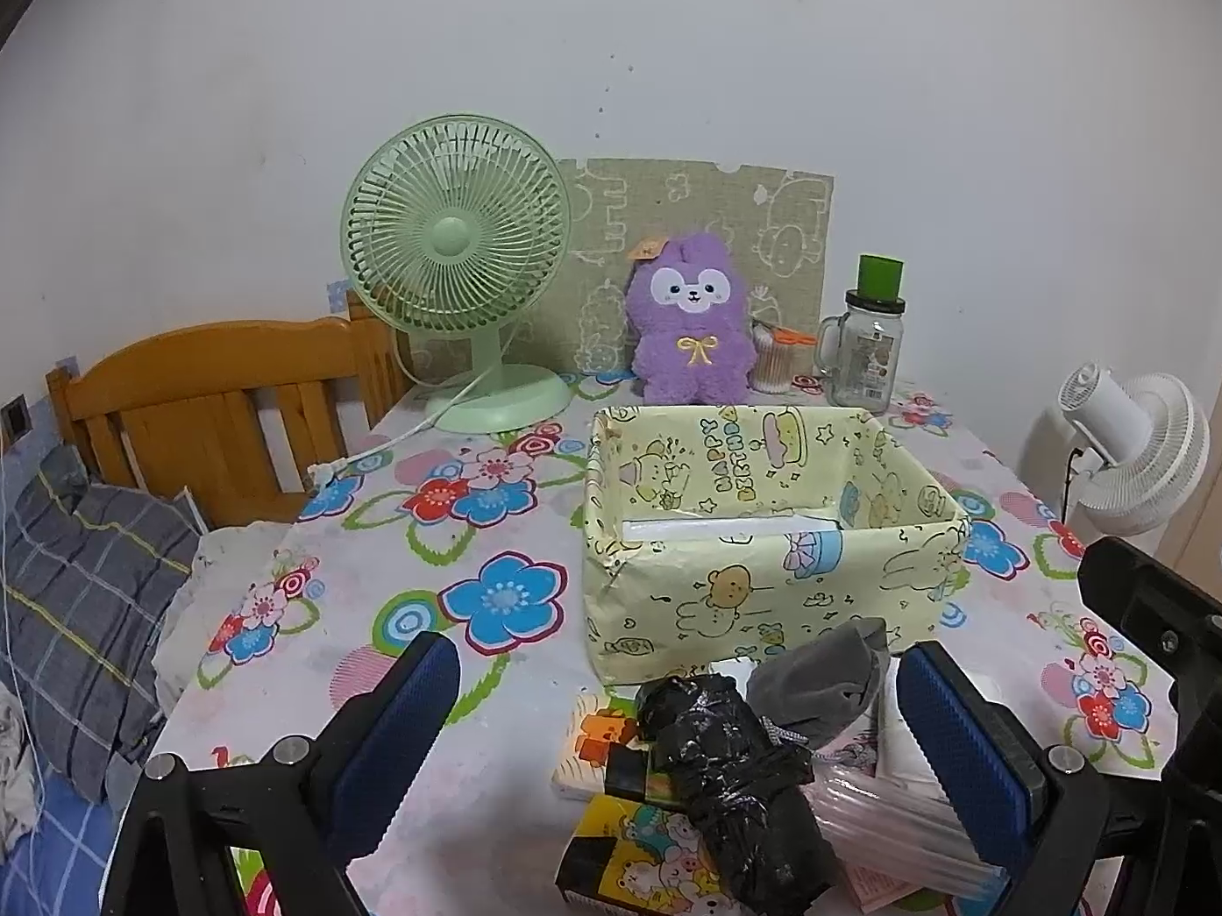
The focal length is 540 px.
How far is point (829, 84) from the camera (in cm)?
53.1
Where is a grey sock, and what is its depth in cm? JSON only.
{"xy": [814, 683], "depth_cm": 21.4}
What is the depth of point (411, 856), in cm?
17.8
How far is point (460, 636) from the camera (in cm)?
30.1
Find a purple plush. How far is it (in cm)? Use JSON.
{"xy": [692, 332], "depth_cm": 57.1}
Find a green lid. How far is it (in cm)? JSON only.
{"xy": [881, 278], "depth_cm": 54.6}
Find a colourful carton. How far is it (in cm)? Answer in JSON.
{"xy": [643, 871], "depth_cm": 17.0}
